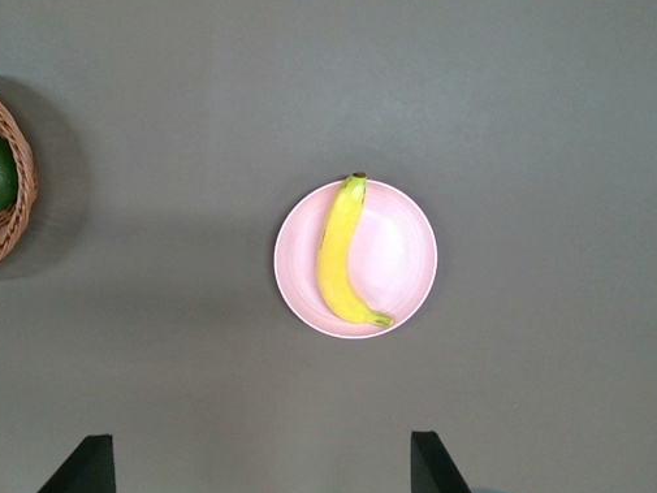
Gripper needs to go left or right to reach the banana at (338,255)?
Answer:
right
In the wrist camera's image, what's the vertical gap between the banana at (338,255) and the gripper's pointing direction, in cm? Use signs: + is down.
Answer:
-1.3
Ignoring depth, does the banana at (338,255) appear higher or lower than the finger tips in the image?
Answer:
higher
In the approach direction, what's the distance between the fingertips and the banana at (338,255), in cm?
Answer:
43.6
